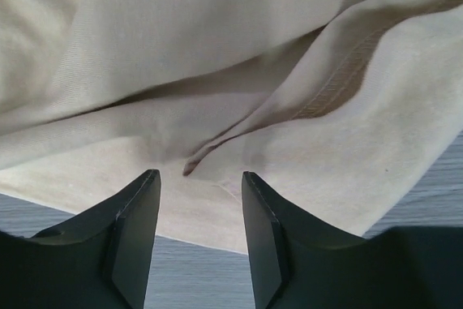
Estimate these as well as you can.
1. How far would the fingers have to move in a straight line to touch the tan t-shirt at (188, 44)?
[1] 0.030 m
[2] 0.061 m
2
